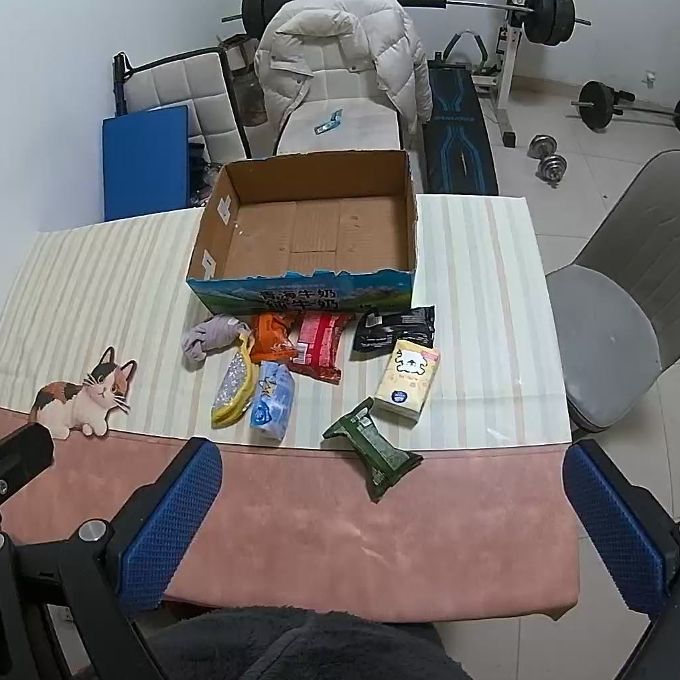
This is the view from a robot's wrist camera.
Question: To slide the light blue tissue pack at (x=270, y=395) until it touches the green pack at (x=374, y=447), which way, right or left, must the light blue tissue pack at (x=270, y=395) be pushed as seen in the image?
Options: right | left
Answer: right

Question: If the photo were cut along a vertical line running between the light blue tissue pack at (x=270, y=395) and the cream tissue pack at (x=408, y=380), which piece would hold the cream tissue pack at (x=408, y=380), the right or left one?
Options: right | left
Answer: right

